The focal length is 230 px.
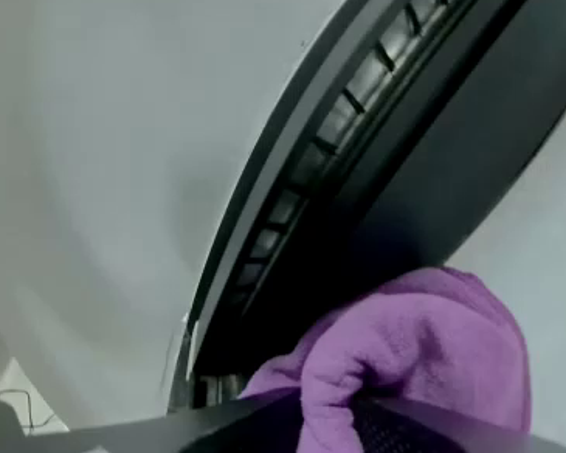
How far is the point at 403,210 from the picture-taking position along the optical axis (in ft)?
0.326

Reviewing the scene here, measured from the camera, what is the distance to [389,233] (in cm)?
10.0

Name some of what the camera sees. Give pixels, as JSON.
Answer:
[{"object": "cloth", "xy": [410, 354]}]

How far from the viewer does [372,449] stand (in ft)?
0.199

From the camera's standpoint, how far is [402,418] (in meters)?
0.050

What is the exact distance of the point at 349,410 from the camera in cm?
7.6

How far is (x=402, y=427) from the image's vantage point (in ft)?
0.162

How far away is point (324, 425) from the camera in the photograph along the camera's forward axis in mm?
72

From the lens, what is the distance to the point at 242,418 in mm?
56
